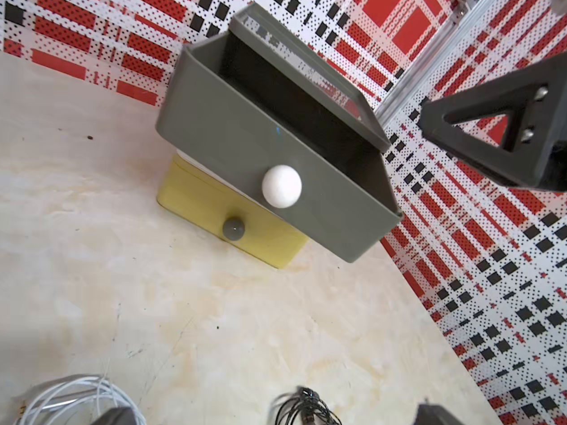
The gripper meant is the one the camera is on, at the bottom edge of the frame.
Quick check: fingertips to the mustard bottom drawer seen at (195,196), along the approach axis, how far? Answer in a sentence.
In the pointing direction, the distance still to close between the jaws and the mustard bottom drawer seen at (195,196) is 299 mm.
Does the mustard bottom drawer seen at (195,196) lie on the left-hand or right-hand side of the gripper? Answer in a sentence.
Measured against the claw, the mustard bottom drawer seen at (195,196) lies left.
